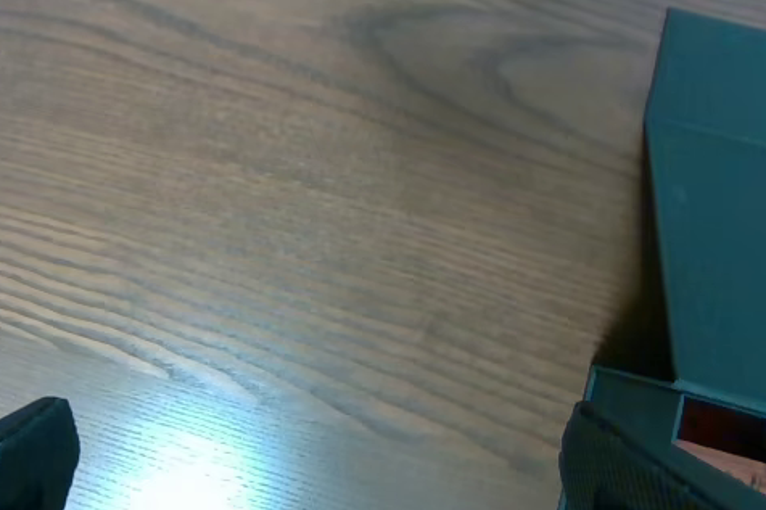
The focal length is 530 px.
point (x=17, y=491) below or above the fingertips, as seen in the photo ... below
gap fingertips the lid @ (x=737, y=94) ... 39.3 cm
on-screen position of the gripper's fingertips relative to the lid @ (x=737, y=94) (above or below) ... below
